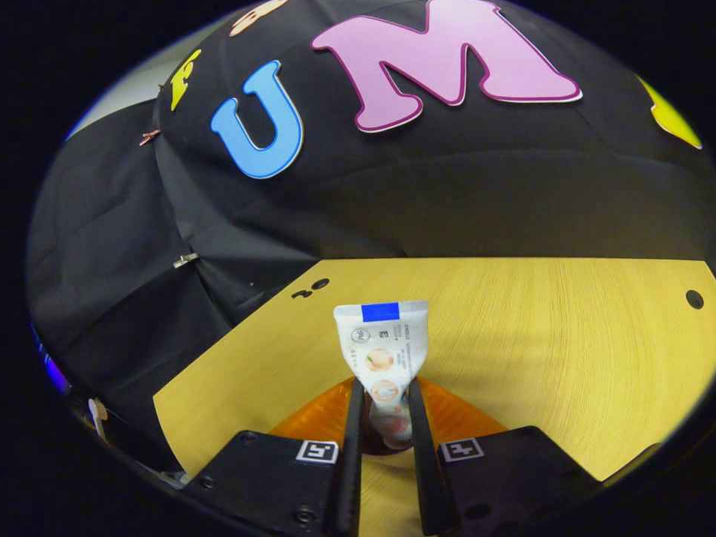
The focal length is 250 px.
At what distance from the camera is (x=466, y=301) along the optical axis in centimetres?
35.8

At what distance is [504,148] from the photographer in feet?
0.857

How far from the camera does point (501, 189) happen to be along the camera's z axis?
0.312 m

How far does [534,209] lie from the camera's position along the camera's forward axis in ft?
0.991

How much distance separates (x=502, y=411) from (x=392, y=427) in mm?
150

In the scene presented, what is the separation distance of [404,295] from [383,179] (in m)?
0.248

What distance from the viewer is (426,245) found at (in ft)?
1.631

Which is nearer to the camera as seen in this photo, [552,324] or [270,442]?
[270,442]

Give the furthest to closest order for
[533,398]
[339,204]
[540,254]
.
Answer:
[339,204] → [540,254] → [533,398]

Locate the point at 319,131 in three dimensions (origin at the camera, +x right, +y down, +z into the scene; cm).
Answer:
(-7.8, -28.9, 38.1)

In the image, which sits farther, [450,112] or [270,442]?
[450,112]

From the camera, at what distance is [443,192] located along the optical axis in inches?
14.76

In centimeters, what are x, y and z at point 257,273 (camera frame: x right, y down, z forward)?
(-35.4, 1.7, 80.0)

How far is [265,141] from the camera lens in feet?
1.451

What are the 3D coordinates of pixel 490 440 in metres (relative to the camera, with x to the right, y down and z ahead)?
(0.046, 0.071, 0.056)

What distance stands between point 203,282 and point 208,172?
50.9 cm

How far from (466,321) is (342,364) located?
0.197 metres

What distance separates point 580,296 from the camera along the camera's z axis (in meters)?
0.242

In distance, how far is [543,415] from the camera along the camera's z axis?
13.8cm

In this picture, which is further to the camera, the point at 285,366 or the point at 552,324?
the point at 285,366

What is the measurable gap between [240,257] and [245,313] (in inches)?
11.22

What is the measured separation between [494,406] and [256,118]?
0.690 metres

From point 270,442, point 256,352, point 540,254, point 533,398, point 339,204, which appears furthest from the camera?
point 339,204
